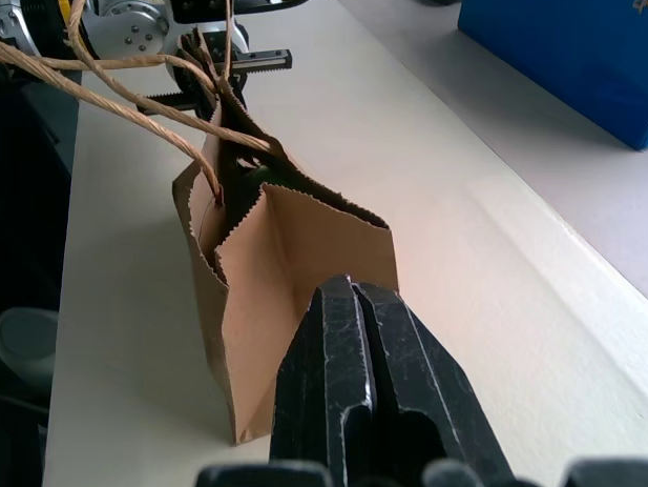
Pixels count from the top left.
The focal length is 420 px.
Measure the straight-line distance from the surface at <475, 256> to the surface at <503, 272>. In centimeters, please. Format: JSON Answer: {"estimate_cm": 2.2}
Measure the straight-line distance from the surface at <256, 65> to the surface at <534, 425>. In centimeters, please. Format: JSON Answer: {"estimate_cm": 28.3}
Measure the straight-line distance from the surface at <576, 322> to the surface at <611, 297>. In centimeters, please. Format: JSON Answer: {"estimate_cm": 3.6}
Which is closer to where the photo was taken from, the surface at <534, 425> or the surface at <576, 322>? Format: JSON Answer: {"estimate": "surface at <534, 425>"}
Estimate the camera's range to the surface at <611, 297>. In centimeters, please. Format: JSON Answer: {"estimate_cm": 27.3}
Please report the distance between the lens and the surface at <614, 379>. In centimeters, please. Format: JSON Answer: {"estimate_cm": 23.7}
